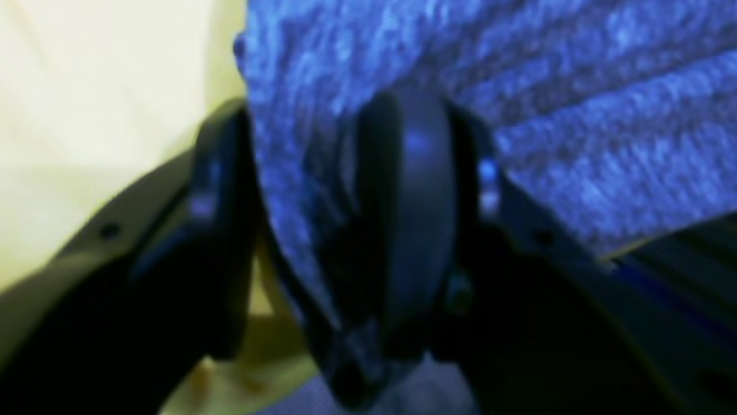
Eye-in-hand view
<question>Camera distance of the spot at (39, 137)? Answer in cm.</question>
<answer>I'd estimate 11.1 cm.</answer>
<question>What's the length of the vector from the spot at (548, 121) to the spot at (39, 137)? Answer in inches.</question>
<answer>They're about 4.0 in apart.</answer>
